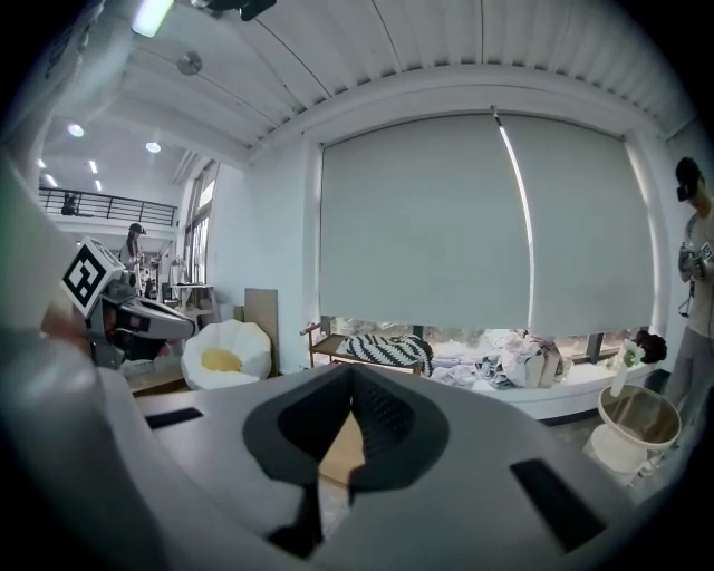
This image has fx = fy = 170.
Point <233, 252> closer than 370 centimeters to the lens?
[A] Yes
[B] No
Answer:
[A]
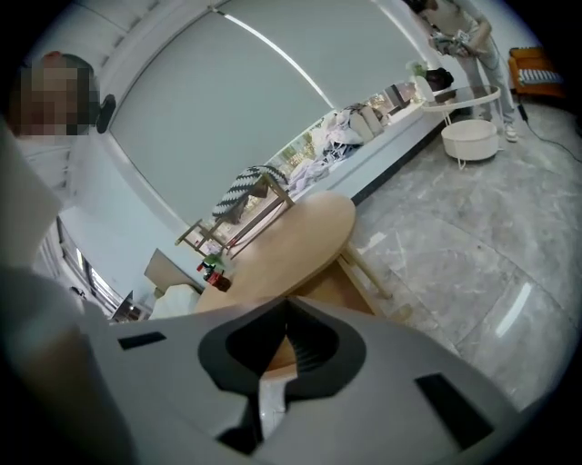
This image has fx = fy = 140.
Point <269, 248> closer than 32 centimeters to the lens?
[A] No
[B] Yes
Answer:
[A]
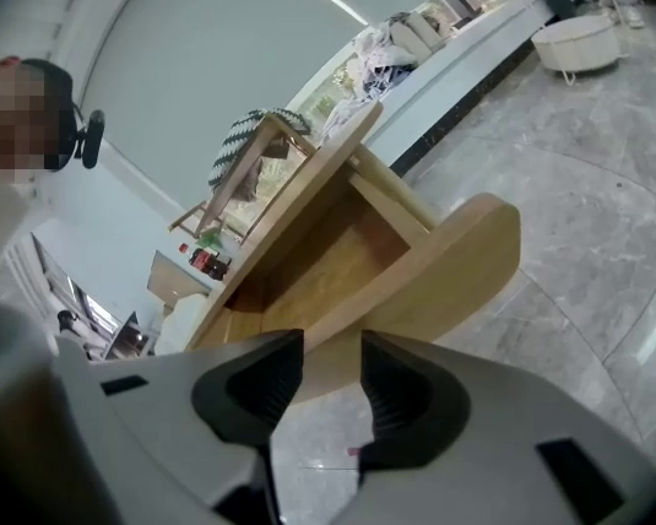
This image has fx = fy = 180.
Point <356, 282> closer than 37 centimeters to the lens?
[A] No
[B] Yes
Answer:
[B]
